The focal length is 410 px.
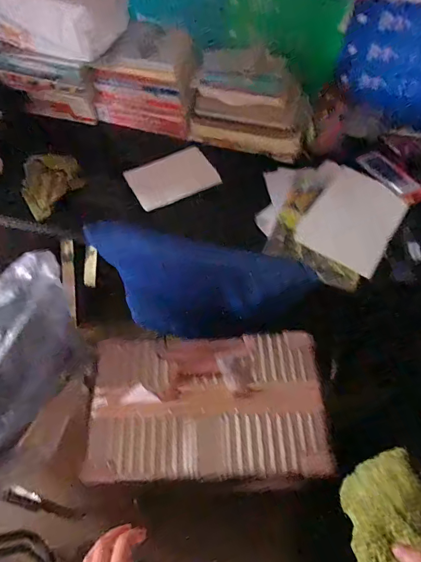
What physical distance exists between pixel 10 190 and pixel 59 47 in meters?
0.41

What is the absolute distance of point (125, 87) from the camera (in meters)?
1.06

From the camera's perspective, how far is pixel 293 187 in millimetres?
1030

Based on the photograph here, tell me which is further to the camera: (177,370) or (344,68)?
(344,68)

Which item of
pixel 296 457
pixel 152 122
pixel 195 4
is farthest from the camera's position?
pixel 152 122

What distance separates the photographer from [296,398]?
0.81 metres

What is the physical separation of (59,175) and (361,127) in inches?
30.86

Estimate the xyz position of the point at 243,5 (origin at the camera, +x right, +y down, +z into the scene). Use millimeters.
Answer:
(78, -659, 960)

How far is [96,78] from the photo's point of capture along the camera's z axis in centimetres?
106.1

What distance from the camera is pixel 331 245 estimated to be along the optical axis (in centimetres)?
117.1

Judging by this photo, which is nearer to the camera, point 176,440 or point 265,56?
point 176,440

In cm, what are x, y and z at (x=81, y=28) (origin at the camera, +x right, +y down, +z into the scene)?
(-28.5, -55.6, 87.3)

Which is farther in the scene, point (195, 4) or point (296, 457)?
point (195, 4)

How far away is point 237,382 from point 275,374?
7.9 cm

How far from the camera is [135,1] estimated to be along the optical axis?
982 mm

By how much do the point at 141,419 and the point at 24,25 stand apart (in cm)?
90.0

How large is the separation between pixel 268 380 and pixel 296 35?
814 millimetres

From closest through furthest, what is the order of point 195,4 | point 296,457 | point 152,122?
1. point 296,457
2. point 195,4
3. point 152,122

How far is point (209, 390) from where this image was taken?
80.9cm

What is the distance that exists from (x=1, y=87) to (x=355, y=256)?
1.07m

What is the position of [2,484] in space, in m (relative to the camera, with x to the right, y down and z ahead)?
(-0.604, 0.590, 1.202)

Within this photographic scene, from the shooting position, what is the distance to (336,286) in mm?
924

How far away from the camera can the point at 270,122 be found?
105.8cm
